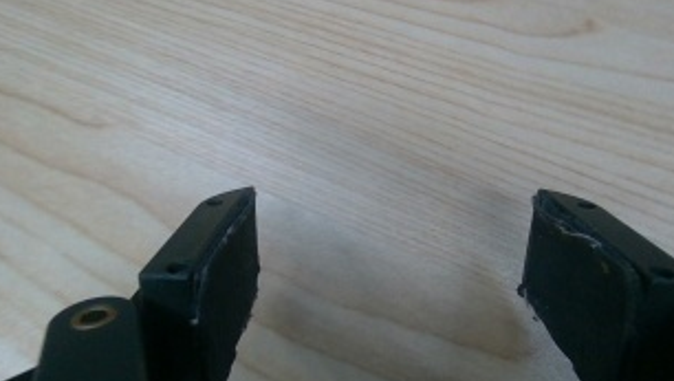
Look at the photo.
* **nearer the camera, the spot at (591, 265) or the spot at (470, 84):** spot at (591, 265)
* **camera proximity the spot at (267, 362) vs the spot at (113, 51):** spot at (267, 362)
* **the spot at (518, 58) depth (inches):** 5.7
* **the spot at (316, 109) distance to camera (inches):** 5.5
